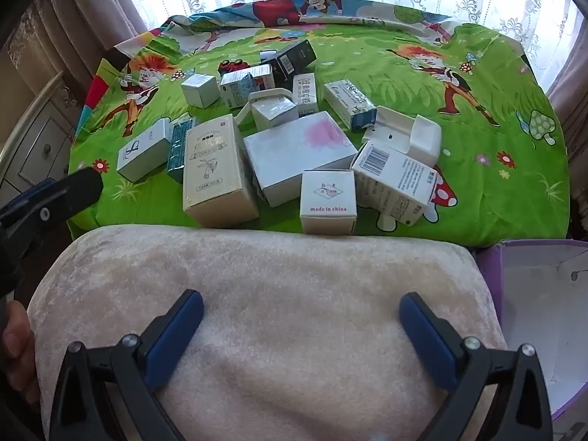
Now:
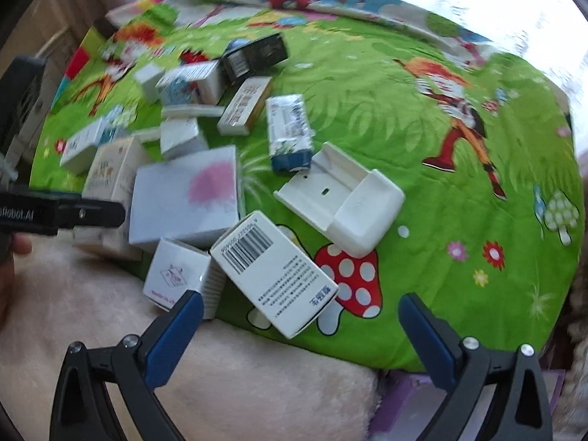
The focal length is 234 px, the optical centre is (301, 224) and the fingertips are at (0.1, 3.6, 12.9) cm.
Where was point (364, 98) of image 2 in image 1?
[382, 78]
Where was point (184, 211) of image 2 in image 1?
[310, 153]
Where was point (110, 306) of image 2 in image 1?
[266, 240]
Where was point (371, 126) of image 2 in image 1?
[397, 95]
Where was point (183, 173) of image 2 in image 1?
[293, 131]
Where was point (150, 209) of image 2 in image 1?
[275, 159]
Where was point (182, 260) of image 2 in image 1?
[331, 178]
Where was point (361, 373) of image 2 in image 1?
[463, 248]
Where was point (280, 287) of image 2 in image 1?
[407, 177]
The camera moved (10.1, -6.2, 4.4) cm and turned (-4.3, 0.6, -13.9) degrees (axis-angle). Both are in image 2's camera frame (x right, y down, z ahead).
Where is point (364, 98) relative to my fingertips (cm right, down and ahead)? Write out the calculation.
In image 1: (382, 78)
Lens distortion: too large to triangulate
Estimated depth ≈ 22.7 cm
Right of the camera ≈ 7.0 cm
Down from the camera ≈ -14.1 cm
From the fingertips = (right, down, depth) - fingertips = (7.0, -14.1, 22.7) - (0.1, 3.6, 12.9) = (6.9, -17.7, 9.8) cm
Between the fingers? no
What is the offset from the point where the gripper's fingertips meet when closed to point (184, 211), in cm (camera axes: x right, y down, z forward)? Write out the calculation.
In image 1: (310, 153)
Lens distortion: too large to triangulate
Estimated depth ≈ 14.2 cm
Right of the camera ≈ -7.8 cm
Down from the camera ≈ -0.9 cm
From the fingertips = (right, down, depth) - fingertips = (-7.8, -0.9, 14.2) - (0.1, 3.6, 12.9) = (-7.9, -4.5, 1.3) cm
Between the fingers? no
